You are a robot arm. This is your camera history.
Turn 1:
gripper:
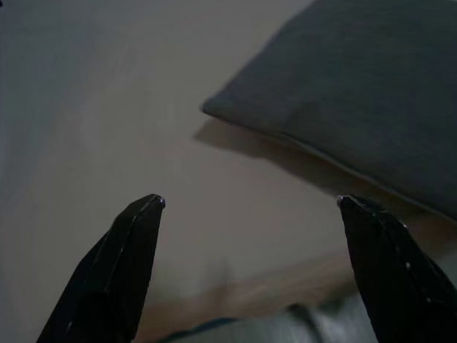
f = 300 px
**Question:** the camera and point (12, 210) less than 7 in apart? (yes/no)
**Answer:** No

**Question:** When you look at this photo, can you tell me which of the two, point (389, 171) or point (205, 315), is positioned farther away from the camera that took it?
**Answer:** Point (205, 315) is the more distant one.

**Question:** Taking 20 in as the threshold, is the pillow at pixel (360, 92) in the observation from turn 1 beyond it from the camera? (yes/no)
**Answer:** No

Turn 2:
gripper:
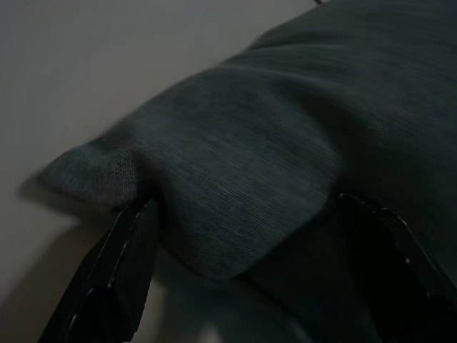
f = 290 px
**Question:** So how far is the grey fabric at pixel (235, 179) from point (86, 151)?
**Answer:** That's roughly 2.3 in.

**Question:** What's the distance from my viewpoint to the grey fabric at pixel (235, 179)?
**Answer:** Around 3.9 in.

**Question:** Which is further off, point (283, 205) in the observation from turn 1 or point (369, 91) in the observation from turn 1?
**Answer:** Point (283, 205) in the observation from turn 1, it's more distant.

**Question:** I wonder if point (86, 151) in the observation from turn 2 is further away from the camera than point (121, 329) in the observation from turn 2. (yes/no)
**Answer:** Yes

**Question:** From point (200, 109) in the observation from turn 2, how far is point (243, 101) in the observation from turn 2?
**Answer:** About 0.6 in apart.

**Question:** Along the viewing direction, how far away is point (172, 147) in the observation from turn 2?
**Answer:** Close to 4.0 in.

